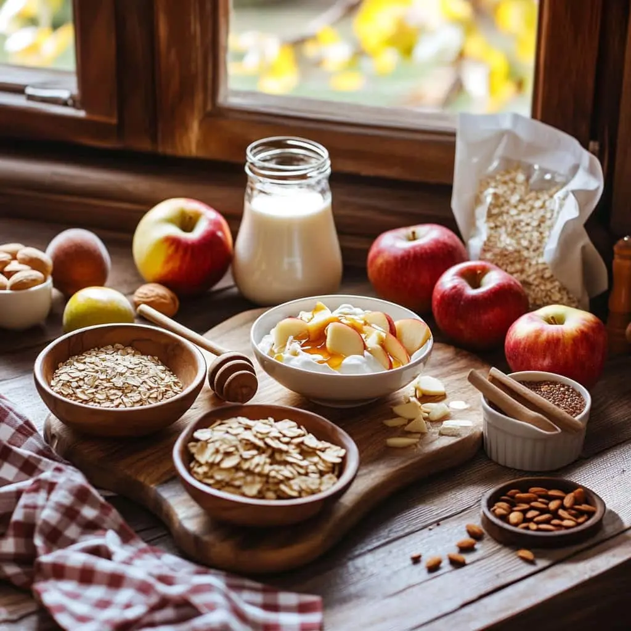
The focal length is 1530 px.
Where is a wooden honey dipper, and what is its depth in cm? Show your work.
Location: (225, 365)
Edges: (140, 305), (255, 393)
Apparent span = √((255 − 140)² + (393 − 305)²) = 145 px
Actual span ≈ 11.2 cm
Depth = focal length × actual span ÷ apparent span = 1530 × 11.2 ÷ 145 = 118.2 cm
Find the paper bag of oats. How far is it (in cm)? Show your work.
Location: (529, 206)
Edges: (483, 116), (583, 308)
Apparent span = √((583 − 483)² + (308 − 116)²) = 216 px
Actual span ≈ 18.9 cm
Depth = focal length × actual span ÷ apparent span = 1530 × 18.9 ÷ 216 = 133.9 cm
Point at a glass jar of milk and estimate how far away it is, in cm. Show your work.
Location: (286, 223)
Edges: (284, 301), (289, 137)
Apparent span = √((289 − 284)² + (301 − 137)²) = 164 px
Actual span ≈ 14.6 cm
Depth = focal length × actual span ÷ apparent span = 1530 × 14.6 ÷ 164 = 136.2 cm
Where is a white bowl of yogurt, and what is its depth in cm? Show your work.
Location: (342, 352)
Edges: (251, 343), (430, 350)
Apparent span = √((430 − 251)² + (350 − 343)²) = 179 px
Actual span ≈ 14.0 cm
Depth = focal length × actual span ÷ apparent span = 1530 × 14.0 ÷ 179 = 119.7 cm
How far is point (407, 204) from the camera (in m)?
1.446
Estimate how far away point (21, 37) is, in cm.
154.7
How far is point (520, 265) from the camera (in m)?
1.345
